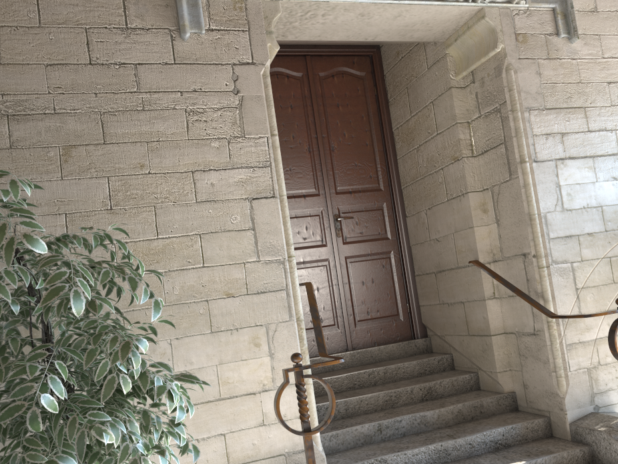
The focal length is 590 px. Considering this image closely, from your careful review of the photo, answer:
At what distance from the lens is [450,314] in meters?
3.65

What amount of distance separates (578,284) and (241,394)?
1.81 meters

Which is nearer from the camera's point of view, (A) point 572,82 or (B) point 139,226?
(B) point 139,226

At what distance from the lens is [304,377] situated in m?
2.17

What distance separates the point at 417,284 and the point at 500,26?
171 cm

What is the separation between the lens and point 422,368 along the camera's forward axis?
3.64 m

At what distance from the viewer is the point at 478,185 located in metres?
3.39

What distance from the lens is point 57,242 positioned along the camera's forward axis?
1728mm

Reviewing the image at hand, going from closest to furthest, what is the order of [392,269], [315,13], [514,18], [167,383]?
[167,383] < [315,13] < [514,18] < [392,269]

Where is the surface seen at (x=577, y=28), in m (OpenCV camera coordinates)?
(1.43, -1.08, 3.20)

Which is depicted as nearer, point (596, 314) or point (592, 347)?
point (596, 314)

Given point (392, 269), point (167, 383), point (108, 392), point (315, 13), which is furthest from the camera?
point (392, 269)

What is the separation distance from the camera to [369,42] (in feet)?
11.8

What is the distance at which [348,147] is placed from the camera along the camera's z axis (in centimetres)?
407

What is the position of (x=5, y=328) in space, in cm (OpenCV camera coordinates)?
(-85, 27, 166)

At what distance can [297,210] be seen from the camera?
3884 mm

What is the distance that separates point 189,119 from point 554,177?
6.14ft

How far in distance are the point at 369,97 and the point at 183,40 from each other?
6.13 ft

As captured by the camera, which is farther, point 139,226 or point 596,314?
point 596,314

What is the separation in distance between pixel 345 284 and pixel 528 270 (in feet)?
4.07

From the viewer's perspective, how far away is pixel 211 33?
8.59 feet

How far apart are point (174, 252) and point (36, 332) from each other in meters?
0.60

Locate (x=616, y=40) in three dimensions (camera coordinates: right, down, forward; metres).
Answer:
(1.71, -1.07, 3.34)
